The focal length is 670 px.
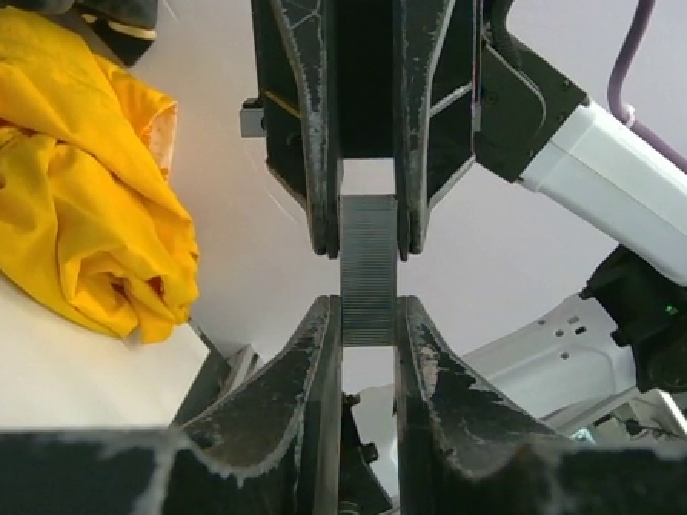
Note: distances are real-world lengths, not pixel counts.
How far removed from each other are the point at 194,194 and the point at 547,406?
469mm

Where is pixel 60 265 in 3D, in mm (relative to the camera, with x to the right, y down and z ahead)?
(-201, 5, 483)

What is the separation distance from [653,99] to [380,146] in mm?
589

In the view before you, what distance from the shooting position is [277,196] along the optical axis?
0.757m

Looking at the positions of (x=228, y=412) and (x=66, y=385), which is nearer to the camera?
(x=228, y=412)

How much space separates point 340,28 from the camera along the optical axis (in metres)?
0.199

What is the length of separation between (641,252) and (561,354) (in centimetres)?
9.1

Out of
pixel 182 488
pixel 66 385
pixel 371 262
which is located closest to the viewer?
pixel 182 488

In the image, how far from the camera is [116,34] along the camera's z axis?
69.6 centimetres

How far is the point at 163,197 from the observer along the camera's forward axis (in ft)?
1.910

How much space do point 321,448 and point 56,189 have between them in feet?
1.523

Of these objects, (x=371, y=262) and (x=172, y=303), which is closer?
(x=371, y=262)

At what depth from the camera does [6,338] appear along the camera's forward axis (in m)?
0.459

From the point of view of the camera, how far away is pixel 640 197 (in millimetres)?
369

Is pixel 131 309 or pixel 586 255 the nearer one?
pixel 131 309

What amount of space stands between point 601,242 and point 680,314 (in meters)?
0.331

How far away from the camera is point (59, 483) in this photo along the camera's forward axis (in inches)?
1.31

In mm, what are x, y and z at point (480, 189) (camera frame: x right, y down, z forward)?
(154, -76, 735)

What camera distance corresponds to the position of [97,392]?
0.508m

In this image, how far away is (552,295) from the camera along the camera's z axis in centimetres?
77.4

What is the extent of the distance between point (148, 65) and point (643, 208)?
1.800 feet

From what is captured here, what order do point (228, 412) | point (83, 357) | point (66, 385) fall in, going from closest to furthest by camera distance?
point (228, 412) < point (66, 385) < point (83, 357)

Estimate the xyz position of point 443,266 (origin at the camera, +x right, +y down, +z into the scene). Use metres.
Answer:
(0.117, 0.010, 0.767)
